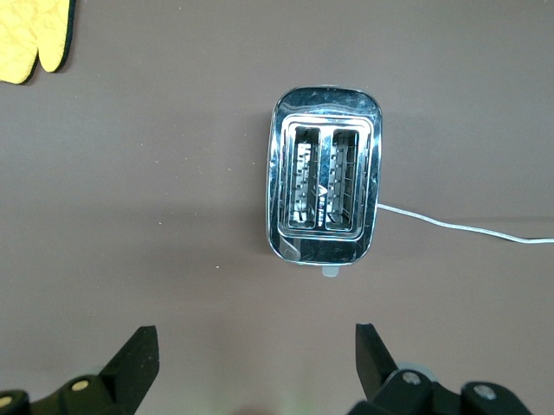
Input: Figure out whether pixel (421, 20) or the toaster is nearer the camera.
Output: The toaster.
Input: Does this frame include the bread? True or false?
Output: False.
